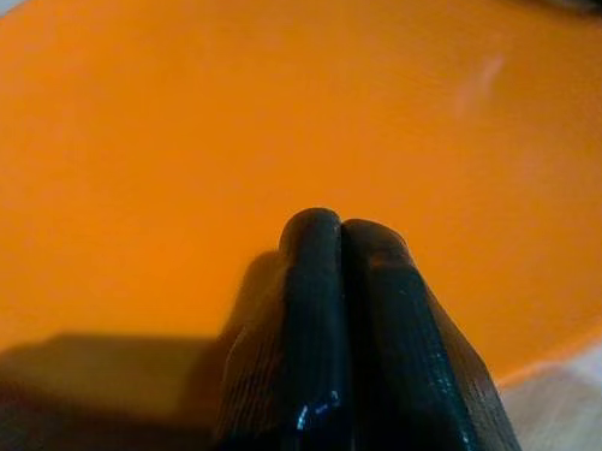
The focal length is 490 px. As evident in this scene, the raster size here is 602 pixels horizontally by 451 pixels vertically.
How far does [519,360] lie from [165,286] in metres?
0.078

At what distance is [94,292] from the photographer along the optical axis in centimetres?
10.9

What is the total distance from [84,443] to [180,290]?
0.114 feet

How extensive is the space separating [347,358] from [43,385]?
6.6cm

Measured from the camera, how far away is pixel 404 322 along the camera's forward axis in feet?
0.213

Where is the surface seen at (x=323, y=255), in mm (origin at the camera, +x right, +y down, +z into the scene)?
(4, 5, 78)

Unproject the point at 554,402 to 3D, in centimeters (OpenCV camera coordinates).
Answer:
(5.1, 3.6, 9.9)

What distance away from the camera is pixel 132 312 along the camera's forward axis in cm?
10.5

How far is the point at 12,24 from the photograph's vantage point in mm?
171

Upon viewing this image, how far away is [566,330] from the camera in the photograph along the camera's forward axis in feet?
0.343

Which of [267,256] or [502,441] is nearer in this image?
[502,441]

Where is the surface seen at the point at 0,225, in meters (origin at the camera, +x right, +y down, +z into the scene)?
(-0.075, 0.000, 0.120)

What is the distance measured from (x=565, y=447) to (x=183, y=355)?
0.252 ft

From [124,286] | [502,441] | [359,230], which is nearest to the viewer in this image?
[502,441]

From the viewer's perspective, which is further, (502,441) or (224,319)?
(224,319)

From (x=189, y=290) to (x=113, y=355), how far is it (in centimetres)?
2.1

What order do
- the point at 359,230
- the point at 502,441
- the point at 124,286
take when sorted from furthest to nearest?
the point at 124,286, the point at 359,230, the point at 502,441

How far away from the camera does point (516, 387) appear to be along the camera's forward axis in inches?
3.90

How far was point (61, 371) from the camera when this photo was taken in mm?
96

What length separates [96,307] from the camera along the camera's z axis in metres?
0.106

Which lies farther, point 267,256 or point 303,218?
point 267,256

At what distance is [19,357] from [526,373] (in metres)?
0.102

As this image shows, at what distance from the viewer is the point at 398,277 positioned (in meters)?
0.072
